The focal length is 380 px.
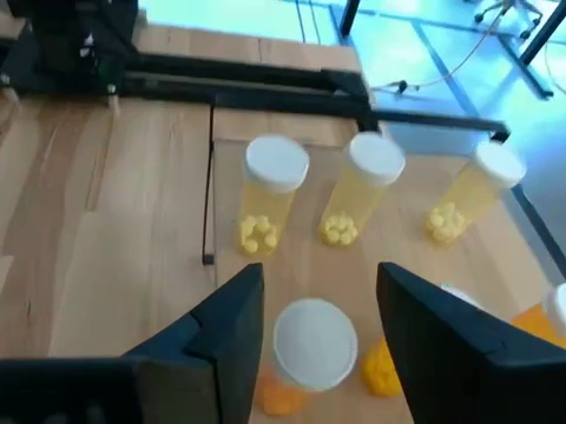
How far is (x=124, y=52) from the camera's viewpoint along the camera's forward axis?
0.469 metres

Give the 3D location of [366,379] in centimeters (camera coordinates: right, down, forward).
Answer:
(3.7, 7.4, 16.6)

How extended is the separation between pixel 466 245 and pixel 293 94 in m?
0.351

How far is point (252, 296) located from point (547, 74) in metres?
3.443

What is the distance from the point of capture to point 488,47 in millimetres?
2864

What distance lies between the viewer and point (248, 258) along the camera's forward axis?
0.643 feet

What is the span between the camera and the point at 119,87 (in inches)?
17.49

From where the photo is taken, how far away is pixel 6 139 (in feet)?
1.303

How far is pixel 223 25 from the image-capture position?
91.19 inches

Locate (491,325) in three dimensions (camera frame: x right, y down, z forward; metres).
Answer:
(0.037, 0.020, 0.067)

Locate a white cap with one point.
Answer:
[315,345]

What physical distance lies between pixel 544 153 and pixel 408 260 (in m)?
2.415

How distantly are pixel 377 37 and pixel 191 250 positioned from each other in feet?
8.760

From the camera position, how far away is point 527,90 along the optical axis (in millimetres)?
2573

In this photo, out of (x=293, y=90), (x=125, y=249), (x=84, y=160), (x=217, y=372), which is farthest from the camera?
(x=293, y=90)

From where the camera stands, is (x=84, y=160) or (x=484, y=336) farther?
(x=84, y=160)

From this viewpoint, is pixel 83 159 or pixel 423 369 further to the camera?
pixel 83 159

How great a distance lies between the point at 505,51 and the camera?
289.0cm
